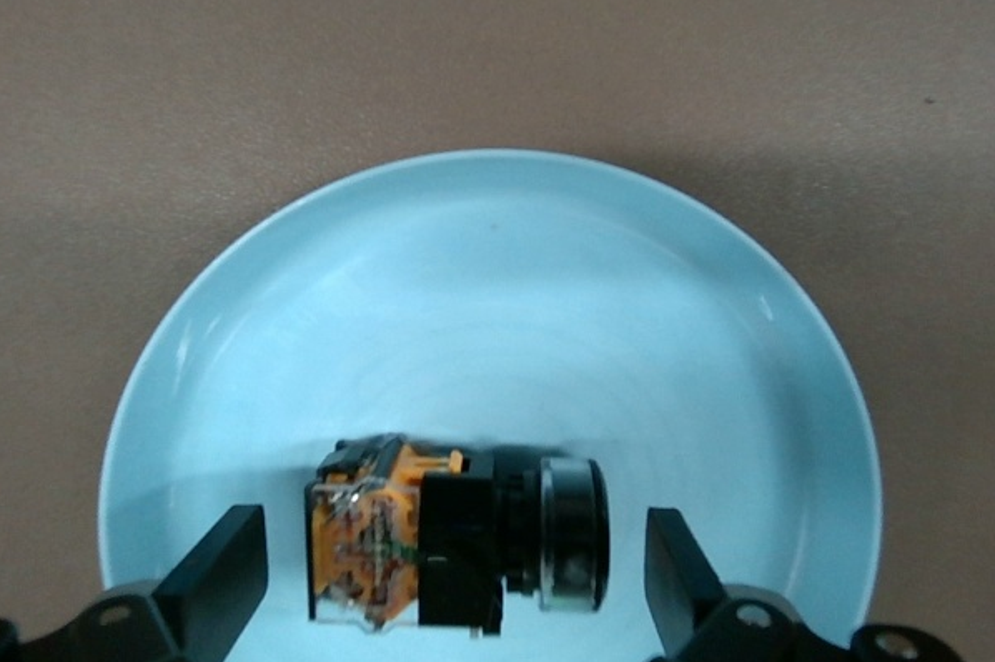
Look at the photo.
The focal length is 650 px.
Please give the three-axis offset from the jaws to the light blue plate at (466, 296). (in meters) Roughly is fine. right 0.00, up 0.06, back 0.00
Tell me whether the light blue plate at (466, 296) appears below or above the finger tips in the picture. above
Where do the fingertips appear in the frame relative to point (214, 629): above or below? above
